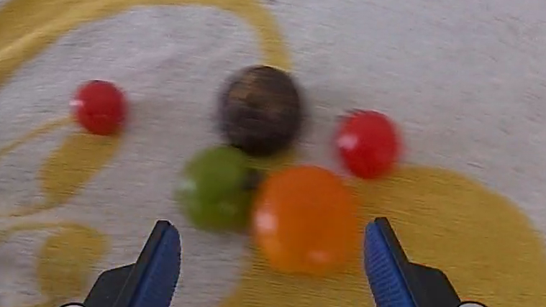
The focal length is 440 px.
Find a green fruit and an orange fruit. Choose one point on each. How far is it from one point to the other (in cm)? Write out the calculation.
Green fruit: at (217, 185), depth ≈ 16.1 cm
Orange fruit: at (306, 218), depth ≈ 14.5 cm
Gap across the image ≈ 3.3 cm
Depth gap = 16.1 − 14.5 = 1.6 cm
Distance = √(gap across the image² + depth gap²) = √(3.3² + 1.6²) = 3.7 cm
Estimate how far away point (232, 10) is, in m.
0.246
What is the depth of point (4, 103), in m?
0.257
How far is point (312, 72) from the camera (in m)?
0.210
